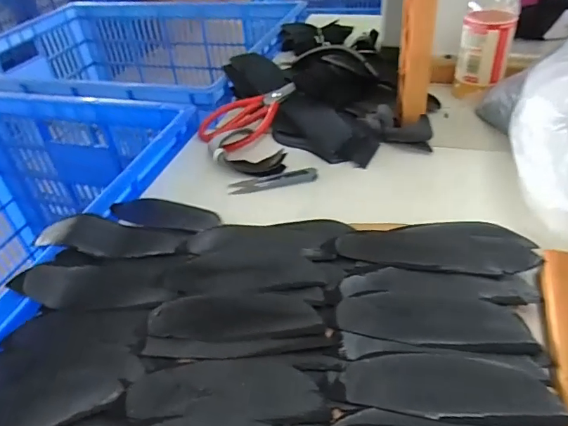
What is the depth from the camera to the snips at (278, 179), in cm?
53.0
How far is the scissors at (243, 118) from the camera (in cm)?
62.3
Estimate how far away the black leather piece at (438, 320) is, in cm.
35.3
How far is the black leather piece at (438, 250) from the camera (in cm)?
41.6
